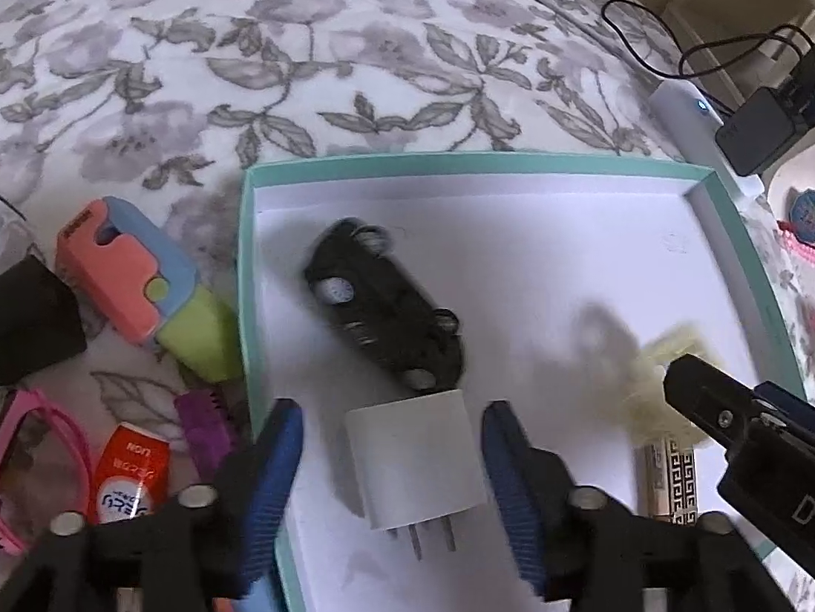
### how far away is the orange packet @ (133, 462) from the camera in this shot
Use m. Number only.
0.131

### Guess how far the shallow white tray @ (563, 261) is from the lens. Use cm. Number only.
21.5

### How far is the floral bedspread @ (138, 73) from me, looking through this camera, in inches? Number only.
8.8

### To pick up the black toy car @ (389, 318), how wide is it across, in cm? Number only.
3.1

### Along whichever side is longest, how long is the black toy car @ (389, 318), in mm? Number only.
73

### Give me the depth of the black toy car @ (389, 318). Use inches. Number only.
6.4

